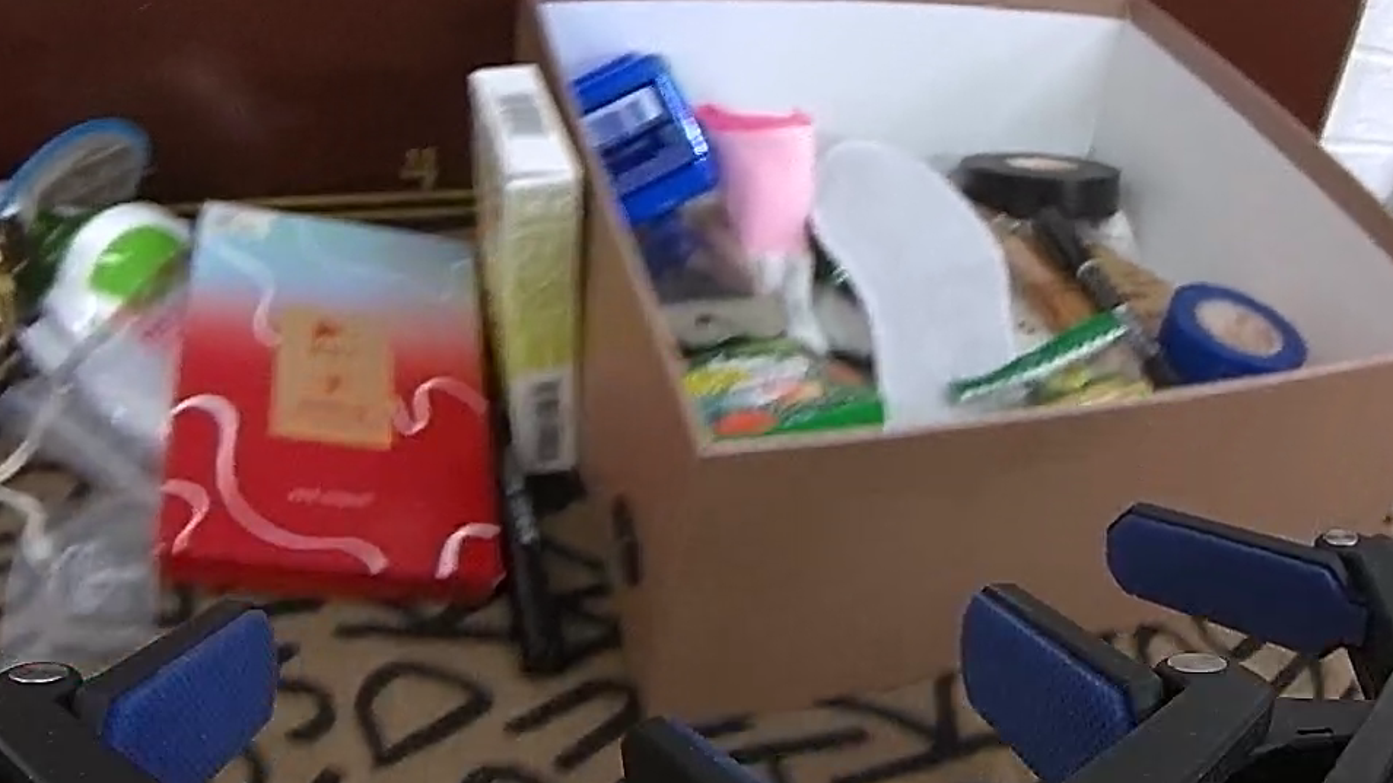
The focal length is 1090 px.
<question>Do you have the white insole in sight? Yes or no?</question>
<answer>Yes</answer>
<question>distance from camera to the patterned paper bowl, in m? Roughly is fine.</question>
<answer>Not in frame</answer>
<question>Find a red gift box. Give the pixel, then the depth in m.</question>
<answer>(324, 435), 0.32 meters</answer>
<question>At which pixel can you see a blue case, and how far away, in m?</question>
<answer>(645, 123), 0.40 meters</answer>
